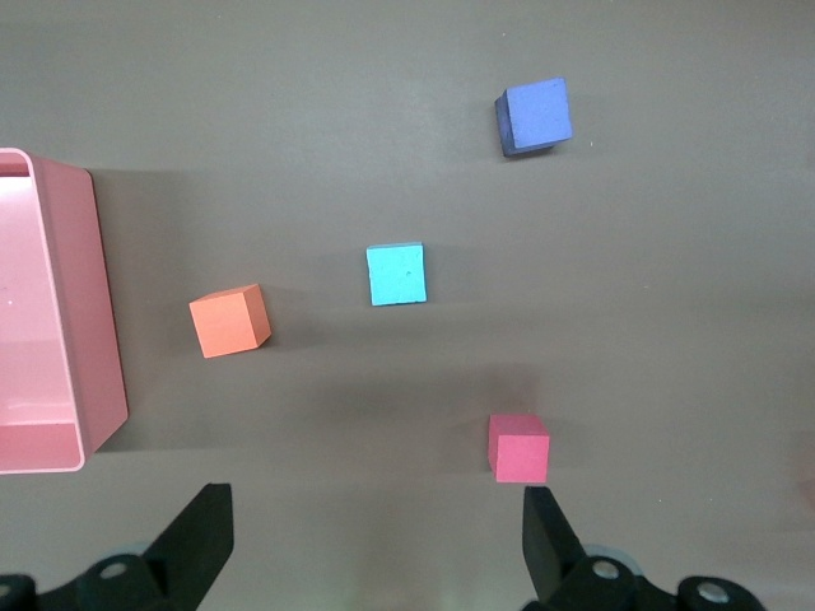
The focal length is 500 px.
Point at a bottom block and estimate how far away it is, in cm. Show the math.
Pixel: (518, 435)
Edge pixels: (517, 482), (520, 413)
Span in pixels = √((520 − 517)² + (482 − 413)²) = 69 px
Actual span ≈ 8.0 cm
Depth = focal length × actual span / span in pixels = 500 × 8.0 / 69 = 58.0 cm
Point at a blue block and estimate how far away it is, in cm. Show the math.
Pixel: (532, 111)
Edge pixels: (527, 85), (540, 150)
Span in pixels = √((540 − 527)² + (150 − 85)²) = 66 px
Actual span ≈ 6.3 cm
Depth = focal length × actual span / span in pixels = 500 × 6.3 / 66 = 47.7 cm
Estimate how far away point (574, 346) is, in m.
0.596
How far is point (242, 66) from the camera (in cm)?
52.6
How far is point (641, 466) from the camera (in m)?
0.629
